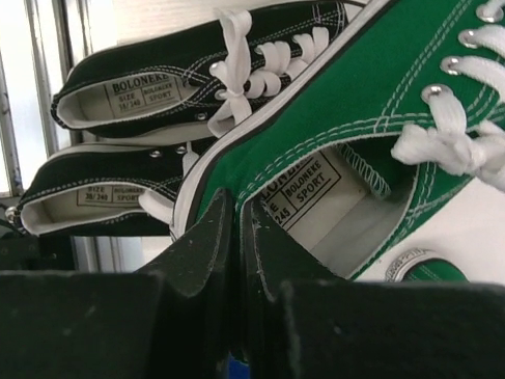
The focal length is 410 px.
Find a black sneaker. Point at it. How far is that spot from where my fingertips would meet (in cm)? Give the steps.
Where the fingertips would meet: pixel (239, 195), depth ≈ 14.9 cm
Black sneaker: pixel (89, 191), depth ≈ 25.0 cm
Forward = object depth − fingertip depth = 25.0 − 14.9 = 10.1 cm
Right of the fingertips ≈ -9.5 cm
Down from the fingertips ≈ 1.1 cm
Total distance = √(forward² + right² + down²) = √(10.1² + (-9.5)² + 1.1²) = 13.9 cm
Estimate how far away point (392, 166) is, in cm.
14.7
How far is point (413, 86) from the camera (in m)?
0.133
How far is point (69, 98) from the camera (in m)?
0.235
